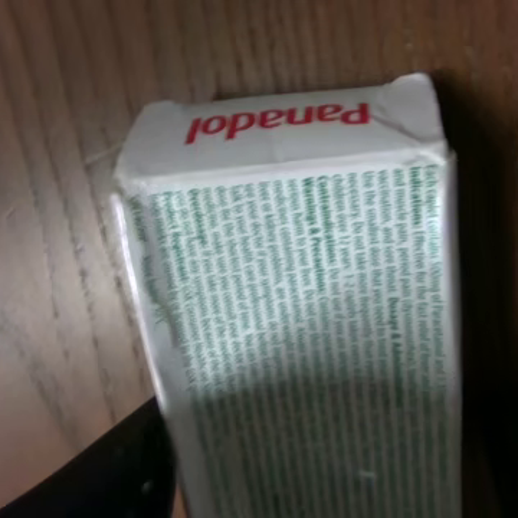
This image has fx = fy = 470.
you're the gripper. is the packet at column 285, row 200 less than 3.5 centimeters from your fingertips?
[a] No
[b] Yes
a
